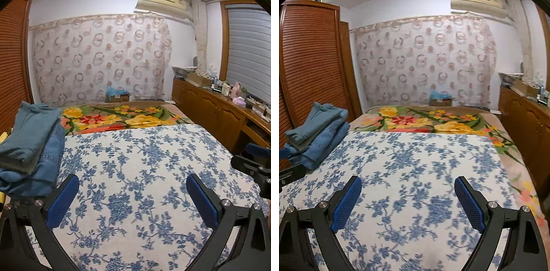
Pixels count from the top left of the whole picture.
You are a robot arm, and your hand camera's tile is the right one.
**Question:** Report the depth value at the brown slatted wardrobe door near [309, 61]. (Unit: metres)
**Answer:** 0.742 m

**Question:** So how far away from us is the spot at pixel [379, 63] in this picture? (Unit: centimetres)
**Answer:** 188.3 cm

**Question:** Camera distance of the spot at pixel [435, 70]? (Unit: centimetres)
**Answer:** 180.5 cm

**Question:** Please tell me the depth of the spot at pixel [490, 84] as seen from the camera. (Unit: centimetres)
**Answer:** 167.7 cm

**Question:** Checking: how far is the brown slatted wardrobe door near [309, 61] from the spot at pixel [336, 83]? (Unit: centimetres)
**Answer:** 41.2 cm

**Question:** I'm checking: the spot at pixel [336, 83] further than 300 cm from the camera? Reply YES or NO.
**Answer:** NO

